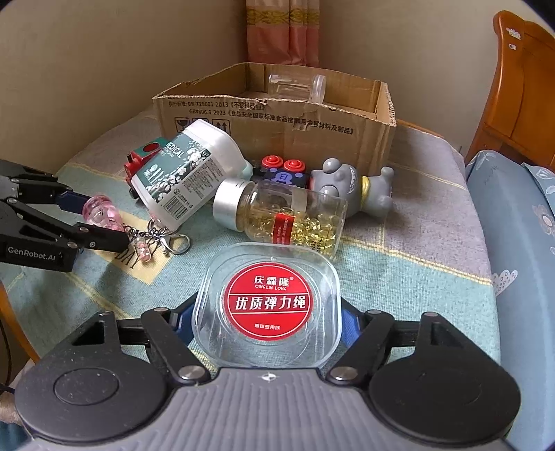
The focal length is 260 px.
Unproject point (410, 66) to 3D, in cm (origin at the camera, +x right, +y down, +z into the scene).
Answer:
(54.9, -67.8, 73.8)

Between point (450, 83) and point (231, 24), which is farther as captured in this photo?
point (450, 83)

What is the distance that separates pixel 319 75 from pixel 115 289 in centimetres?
40.3

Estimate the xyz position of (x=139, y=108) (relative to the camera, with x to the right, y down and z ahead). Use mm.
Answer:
(-284, -279, 450)

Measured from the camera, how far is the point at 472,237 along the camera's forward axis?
0.684 ft

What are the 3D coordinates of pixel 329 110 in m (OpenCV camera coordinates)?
(0.048, -0.106, 0.192)

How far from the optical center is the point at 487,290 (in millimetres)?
166

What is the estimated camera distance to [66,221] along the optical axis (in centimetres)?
21.1

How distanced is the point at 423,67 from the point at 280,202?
3.388 ft

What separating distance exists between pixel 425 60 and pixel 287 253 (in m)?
1.075

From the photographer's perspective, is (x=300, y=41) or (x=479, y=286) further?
(x=300, y=41)

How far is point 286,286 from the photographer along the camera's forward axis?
0.117 m

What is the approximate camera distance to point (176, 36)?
44.0cm

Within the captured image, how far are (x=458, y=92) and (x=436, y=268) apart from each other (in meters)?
1.014

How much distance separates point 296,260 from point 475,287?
0.564 feet

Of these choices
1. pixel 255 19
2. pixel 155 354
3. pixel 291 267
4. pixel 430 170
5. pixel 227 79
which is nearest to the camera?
pixel 155 354

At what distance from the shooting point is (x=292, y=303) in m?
0.111

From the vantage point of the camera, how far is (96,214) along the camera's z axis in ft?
0.594

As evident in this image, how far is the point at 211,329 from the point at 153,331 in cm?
3.3

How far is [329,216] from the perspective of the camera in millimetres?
175

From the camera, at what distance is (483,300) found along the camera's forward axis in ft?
0.524

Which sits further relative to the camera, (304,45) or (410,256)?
(304,45)

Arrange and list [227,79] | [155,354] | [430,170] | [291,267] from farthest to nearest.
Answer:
1. [227,79]
2. [430,170]
3. [291,267]
4. [155,354]
